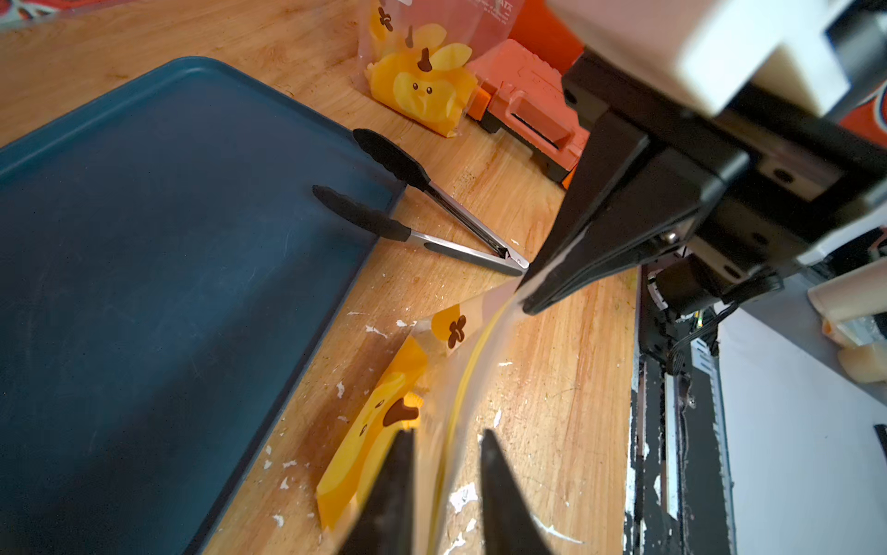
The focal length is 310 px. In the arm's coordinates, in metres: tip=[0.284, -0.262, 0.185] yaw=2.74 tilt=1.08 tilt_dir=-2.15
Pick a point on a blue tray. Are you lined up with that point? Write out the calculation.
Blue tray: at (180, 267)
Where the gripper would land if lowered straight down: (379, 468)
Gap right in the image ≈ -0.171 m
Gap up in the image ≈ 0.123 m
Image right, in the arm's axes = (cos(yaw), sin(yaw)) = (cos(2.74), sin(2.74)) = (-0.920, 0.391)
Image up, in the arm's axes = (-sin(yaw), cos(yaw)) = (-0.391, -0.920)
Move = gap right × image right + gap up × image up = -0.171 × (-0.920, 0.391) + 0.123 × (-0.391, -0.920) = (0.109, -0.180) m
Goal = tip + move = (0.284, -0.262) + (0.109, -0.180) = (0.393, -0.442) m
Length of the move = √(0.109² + (-0.180)²) = 0.210 m
Lined up (within 0.02 m)? 0.210 ≥ 0.02, so no
